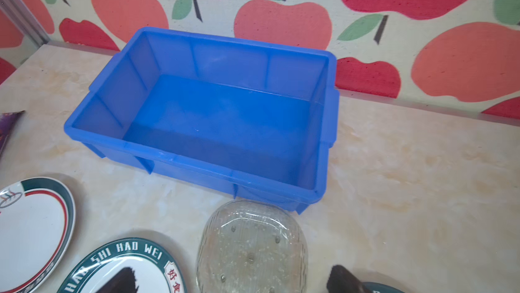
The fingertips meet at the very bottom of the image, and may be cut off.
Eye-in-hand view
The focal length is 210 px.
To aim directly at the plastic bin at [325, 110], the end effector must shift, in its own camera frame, up.
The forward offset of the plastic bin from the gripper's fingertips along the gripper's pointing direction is 21.8 cm.
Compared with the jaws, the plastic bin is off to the right.
